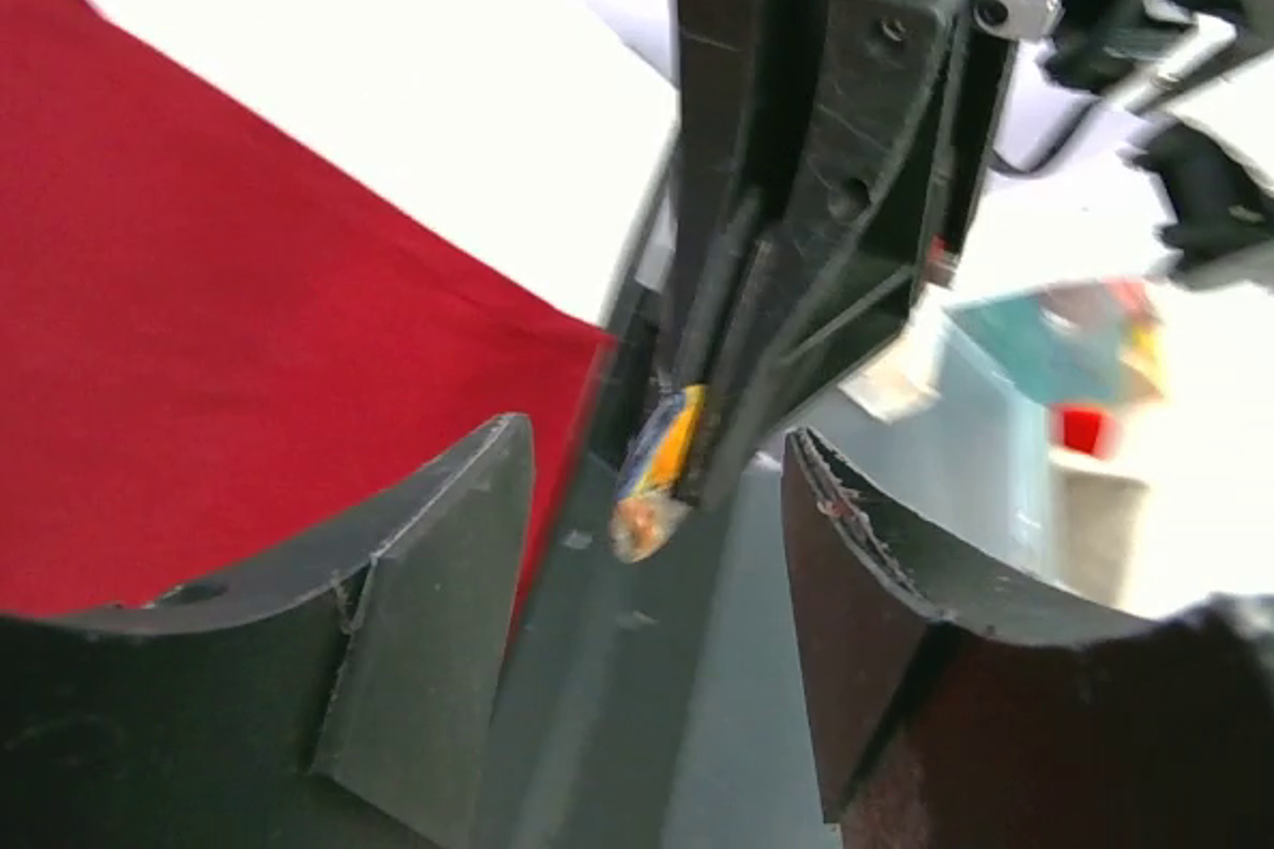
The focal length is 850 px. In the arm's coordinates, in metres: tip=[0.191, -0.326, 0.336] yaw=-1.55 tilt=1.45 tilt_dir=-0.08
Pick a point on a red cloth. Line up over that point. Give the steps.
Red cloth: at (241, 346)
Where the gripper would land: (198, 659)
Error right in the image ≈ -0.022 m, after correcting for the viewing angle (in raw pixels, the point is right of the landing spot)
Error up in the image ≈ 0.145 m
Image right, in the arm's axes = (cos(yaw), sin(yaw)) = (cos(-1.55), sin(-1.55)) = (0.021, -1.000)
Image up, in the arm's axes = (-sin(yaw), cos(yaw)) = (1.000, 0.021)
Move = error right × image right + error up × image up = -0.022 × (0.021, -1.000) + 0.145 × (1.000, 0.021) = (0.145, 0.025) m
Target = tip + move = (0.191, -0.326) + (0.145, 0.025) = (0.336, -0.301) m
Length of the move = √(0.145² + 0.025²) = 0.147 m
Lined up before the move (within 0.02 m)? 0.147 ≥ 0.02, so no
